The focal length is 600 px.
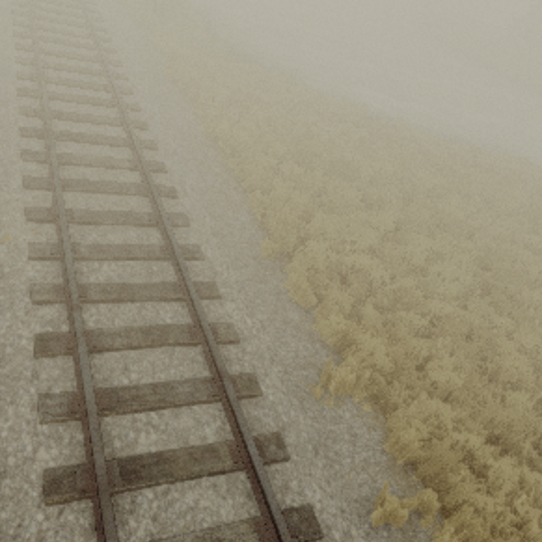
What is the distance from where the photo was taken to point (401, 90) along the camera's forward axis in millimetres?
26281

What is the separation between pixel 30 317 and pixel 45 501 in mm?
2714

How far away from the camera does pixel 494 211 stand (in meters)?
15.5

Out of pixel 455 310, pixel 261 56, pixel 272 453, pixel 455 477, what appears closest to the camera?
pixel 272 453

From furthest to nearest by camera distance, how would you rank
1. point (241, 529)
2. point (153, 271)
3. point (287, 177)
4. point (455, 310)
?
point (287, 177) > point (455, 310) > point (153, 271) > point (241, 529)

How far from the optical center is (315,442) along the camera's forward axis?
7.42 m

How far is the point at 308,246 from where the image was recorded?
11.1m

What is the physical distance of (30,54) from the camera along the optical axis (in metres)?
15.5

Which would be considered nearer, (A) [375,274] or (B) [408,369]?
(B) [408,369]

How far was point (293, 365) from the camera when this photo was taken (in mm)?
8546

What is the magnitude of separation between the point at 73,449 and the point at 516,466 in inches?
231

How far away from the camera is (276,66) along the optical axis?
2364cm

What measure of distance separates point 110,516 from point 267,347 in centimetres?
337

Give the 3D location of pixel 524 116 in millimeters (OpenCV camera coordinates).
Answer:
(13165, -8052, 28982)

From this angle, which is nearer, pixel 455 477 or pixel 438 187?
pixel 455 477

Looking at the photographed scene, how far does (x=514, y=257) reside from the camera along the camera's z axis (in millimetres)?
13067

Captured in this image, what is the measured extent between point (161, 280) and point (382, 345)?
3435 millimetres

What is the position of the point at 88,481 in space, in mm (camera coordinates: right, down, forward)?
(-1717, 2032, 6229)

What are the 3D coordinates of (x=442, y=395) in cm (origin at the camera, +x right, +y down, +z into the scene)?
(279, 199, 934)

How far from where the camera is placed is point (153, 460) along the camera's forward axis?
259 inches

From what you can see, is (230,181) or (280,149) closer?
(230,181)

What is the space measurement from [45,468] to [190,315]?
2877 millimetres
